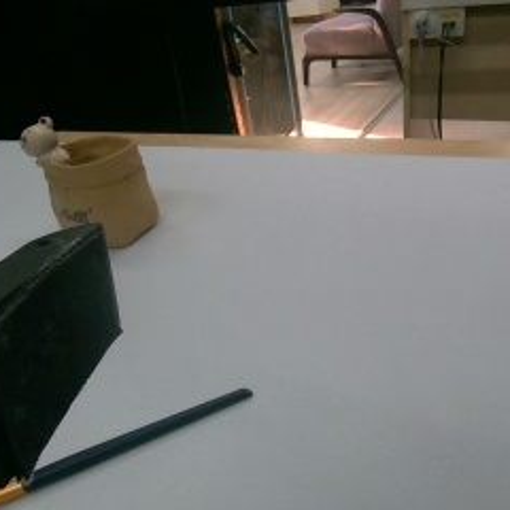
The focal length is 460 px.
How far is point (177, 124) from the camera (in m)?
1.60
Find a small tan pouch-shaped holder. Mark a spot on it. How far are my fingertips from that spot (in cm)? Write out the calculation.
Where the fingertips would meet: at (354, 281), depth ≈ 11.2 cm
Small tan pouch-shaped holder: at (100, 194), depth ≈ 35.9 cm
Forward = object depth − fingertip depth = 35.9 − 11.2 = 24.7 cm
Right of the fingertips ≈ -17.8 cm
Down from the fingertips ≈ -5.3 cm
Distance = √(forward² + right² + down²) = √(24.7² + (-17.8)² + (-5.3)²) = 30.9 cm
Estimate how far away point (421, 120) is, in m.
1.64
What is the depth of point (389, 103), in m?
3.00
